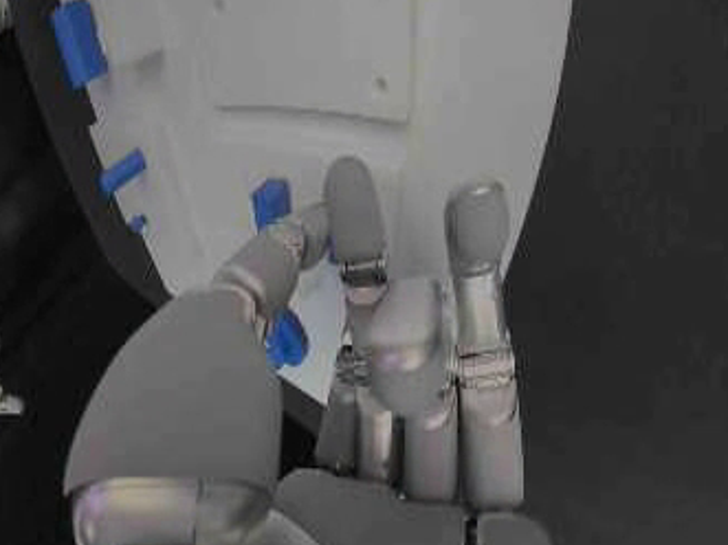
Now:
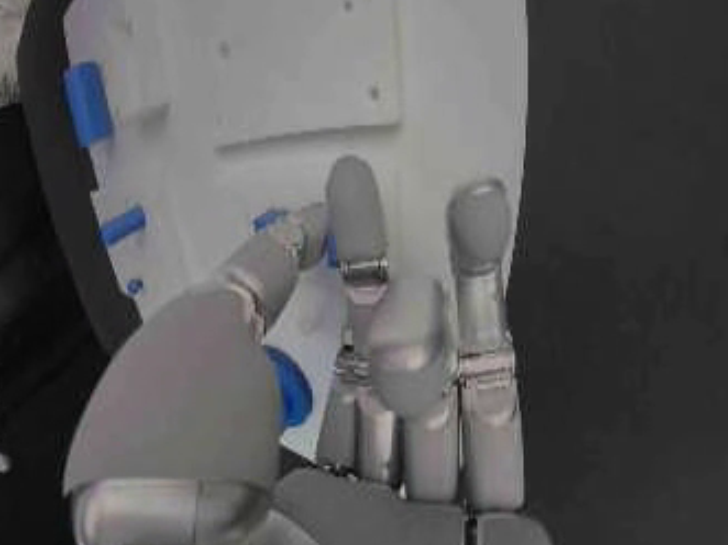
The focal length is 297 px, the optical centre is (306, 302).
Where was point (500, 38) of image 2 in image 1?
[533, 49]
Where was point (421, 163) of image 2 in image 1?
[427, 162]
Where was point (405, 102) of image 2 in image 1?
[415, 97]
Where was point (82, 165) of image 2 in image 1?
[79, 100]
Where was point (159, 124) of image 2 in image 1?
[154, 68]
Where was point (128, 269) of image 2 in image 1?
[132, 206]
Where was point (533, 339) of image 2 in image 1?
[520, 343]
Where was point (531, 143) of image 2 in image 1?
[547, 168]
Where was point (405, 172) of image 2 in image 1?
[410, 167]
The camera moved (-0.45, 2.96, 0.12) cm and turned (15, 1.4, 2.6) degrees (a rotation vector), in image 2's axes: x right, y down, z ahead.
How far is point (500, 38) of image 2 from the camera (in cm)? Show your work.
In image 1: (533, 49)
Lens distortion: too large to triangulate
Depth ≈ 7.8 cm
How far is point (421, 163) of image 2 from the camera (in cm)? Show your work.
In image 1: (427, 162)
Lens distortion: too large to triangulate
Depth ≈ 11.4 cm
